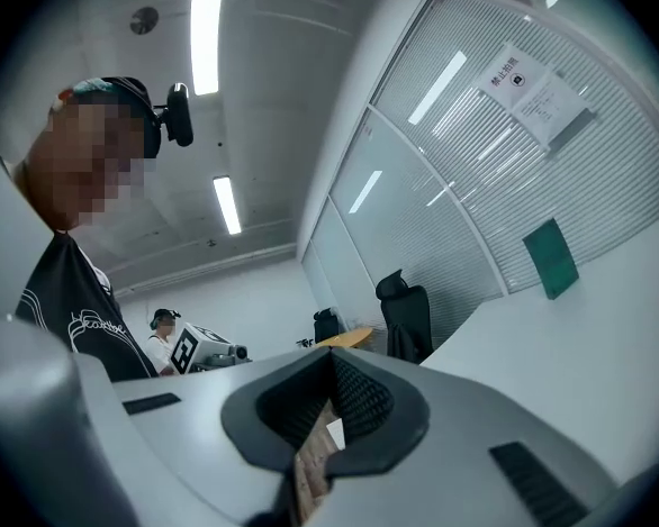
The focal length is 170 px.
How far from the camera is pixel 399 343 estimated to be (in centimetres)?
93.6

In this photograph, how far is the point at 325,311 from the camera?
304.0cm

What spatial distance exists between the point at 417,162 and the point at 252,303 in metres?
3.636

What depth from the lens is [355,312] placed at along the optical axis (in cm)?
218.0

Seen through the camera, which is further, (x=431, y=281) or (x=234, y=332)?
(x=234, y=332)

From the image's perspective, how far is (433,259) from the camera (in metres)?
1.037

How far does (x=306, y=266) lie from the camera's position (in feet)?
11.973

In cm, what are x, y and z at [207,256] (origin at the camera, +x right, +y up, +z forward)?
(-269.9, 15.6, 333.1)

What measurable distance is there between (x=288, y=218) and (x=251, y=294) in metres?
1.822

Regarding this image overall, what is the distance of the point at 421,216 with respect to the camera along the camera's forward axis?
1.041 m

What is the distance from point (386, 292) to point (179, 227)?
4.040 meters

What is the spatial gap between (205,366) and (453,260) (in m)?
1.187

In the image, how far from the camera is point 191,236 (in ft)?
10.637

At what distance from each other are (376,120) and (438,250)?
3.650 feet

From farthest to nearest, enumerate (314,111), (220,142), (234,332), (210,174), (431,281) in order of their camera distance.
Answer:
1. (234,332)
2. (210,174)
3. (220,142)
4. (314,111)
5. (431,281)

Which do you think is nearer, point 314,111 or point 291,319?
point 314,111

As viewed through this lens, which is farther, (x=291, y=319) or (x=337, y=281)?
(x=291, y=319)

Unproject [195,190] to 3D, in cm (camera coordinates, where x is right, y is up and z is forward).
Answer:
(-233.4, 126.8, 240.1)

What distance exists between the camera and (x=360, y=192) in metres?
1.540

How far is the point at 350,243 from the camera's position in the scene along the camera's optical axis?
1902mm

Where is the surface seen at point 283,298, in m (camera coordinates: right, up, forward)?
(-0.996, -0.758, 3.611)

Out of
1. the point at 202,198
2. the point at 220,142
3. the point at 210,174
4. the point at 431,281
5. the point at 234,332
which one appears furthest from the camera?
the point at 234,332

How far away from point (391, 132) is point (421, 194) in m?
0.533
